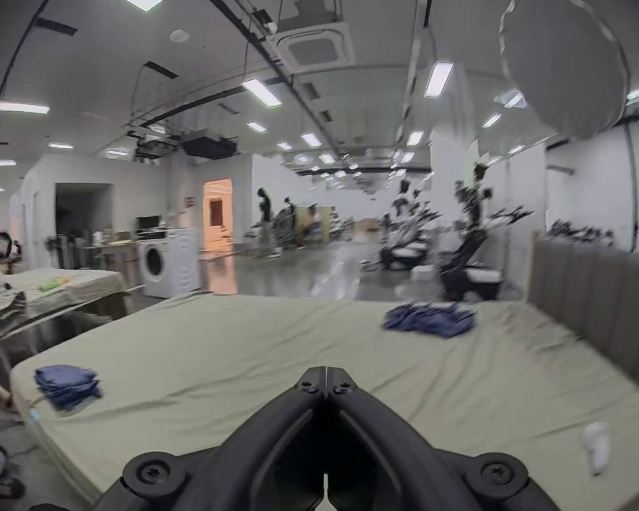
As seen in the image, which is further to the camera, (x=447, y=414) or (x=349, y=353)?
(x=349, y=353)

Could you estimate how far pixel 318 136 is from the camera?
25.161 feet

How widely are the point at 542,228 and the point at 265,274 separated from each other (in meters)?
4.04

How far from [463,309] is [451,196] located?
5500mm

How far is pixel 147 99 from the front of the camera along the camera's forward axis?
17.089ft

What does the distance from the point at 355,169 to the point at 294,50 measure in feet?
17.48

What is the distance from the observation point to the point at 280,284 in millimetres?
3532

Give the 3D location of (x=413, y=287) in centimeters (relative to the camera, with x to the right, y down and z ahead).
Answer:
(122.9, 41.1, 311.1)

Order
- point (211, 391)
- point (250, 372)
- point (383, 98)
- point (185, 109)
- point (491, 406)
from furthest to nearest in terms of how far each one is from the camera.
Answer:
point (383, 98)
point (185, 109)
point (250, 372)
point (211, 391)
point (491, 406)

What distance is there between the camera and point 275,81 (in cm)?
410.1

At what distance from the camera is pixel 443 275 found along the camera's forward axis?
8.318ft

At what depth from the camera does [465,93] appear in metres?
4.94

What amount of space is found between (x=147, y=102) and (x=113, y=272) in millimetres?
6785

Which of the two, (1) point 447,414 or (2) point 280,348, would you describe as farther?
(2) point 280,348

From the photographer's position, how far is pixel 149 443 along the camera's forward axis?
0.31 m

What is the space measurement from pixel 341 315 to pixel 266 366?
1.550 feet

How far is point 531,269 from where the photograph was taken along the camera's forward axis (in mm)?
984

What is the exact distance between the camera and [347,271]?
4.25 m

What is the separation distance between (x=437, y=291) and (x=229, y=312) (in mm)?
2632

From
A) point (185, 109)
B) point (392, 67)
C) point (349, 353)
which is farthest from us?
point (392, 67)

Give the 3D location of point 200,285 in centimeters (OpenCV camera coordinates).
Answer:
(-167.1, 40.9, 326.3)

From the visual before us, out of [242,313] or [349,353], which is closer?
[349,353]

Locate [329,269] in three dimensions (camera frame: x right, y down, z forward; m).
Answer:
(0.184, 0.247, 4.471)
